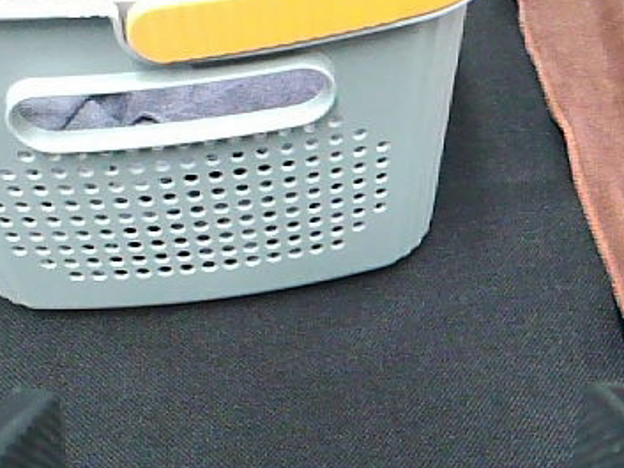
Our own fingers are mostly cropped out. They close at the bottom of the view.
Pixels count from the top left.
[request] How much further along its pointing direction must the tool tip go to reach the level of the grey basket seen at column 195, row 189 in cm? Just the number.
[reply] 24.7
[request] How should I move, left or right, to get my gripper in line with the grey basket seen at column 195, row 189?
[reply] left
